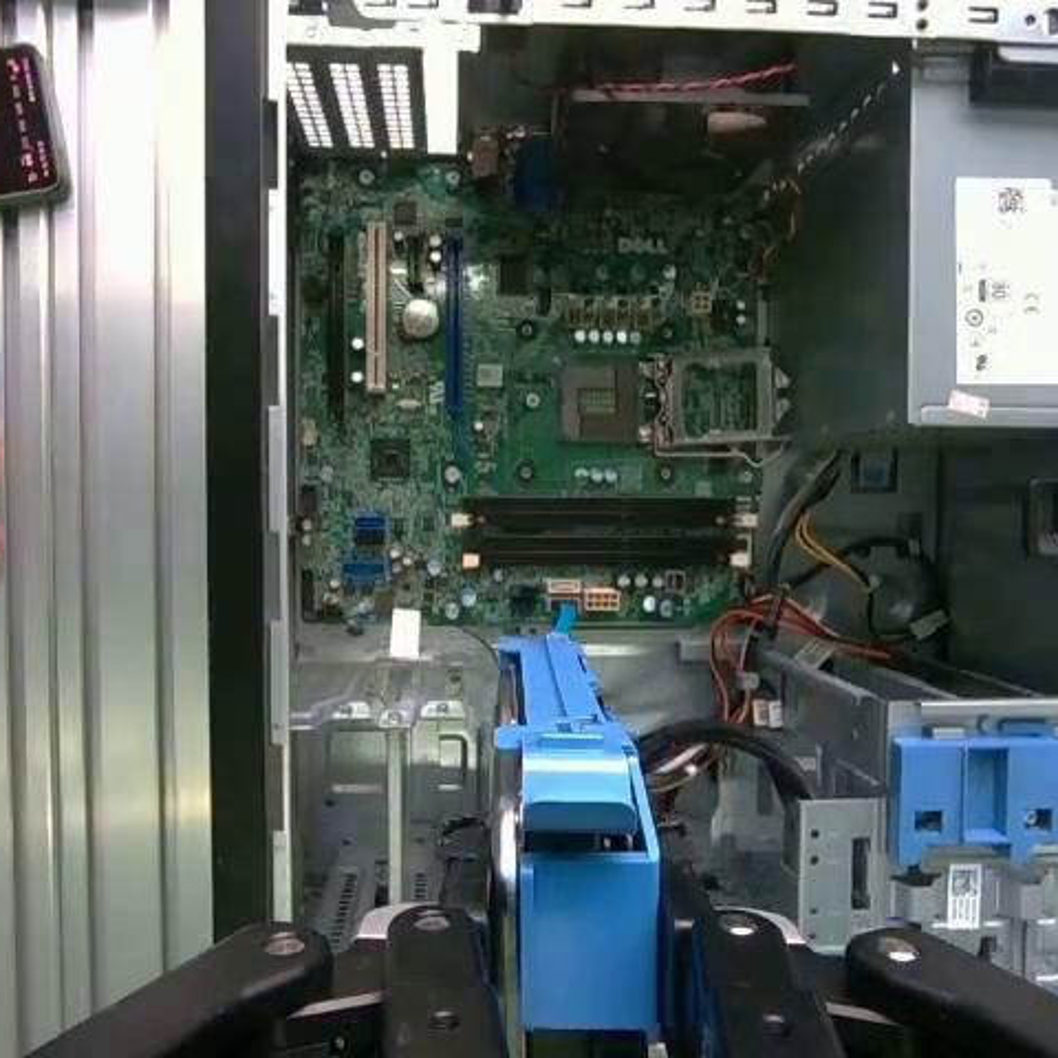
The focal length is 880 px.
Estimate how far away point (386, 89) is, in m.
0.380
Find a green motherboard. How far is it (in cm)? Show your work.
Location: (538, 413)
Edge pixels: (536, 208), (536, 618)
Span in the image = 618 - 208 = 410 px
Actual span ~ 21.8 cm
Distance = focal length * actual span / span in the image = 880 * 21.8 / 410 = 46.8 cm
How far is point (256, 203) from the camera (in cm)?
30.0
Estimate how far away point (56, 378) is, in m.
0.467
